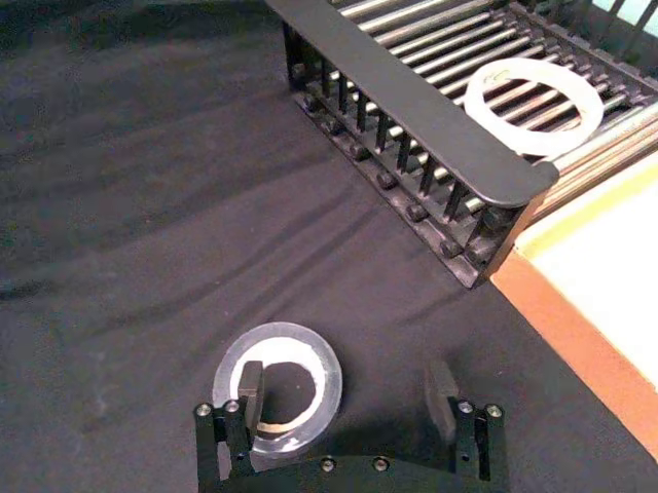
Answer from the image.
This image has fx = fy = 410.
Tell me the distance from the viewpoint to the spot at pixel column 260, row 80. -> About 35.1 cm from the camera.
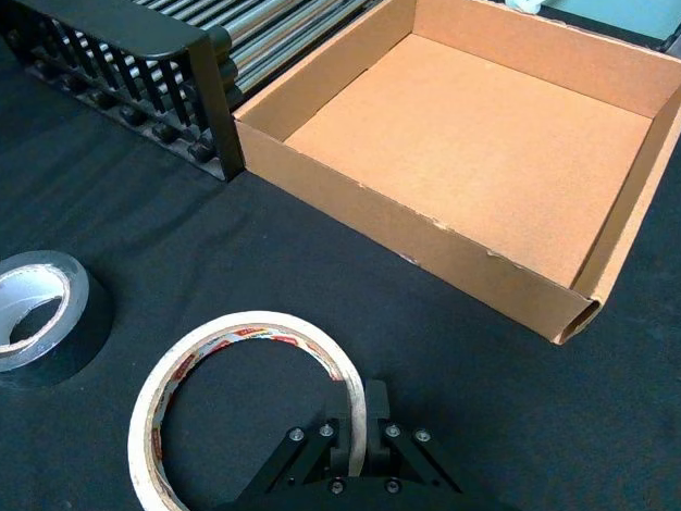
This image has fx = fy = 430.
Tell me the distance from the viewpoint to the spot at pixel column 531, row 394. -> About 18.1 cm from the camera.
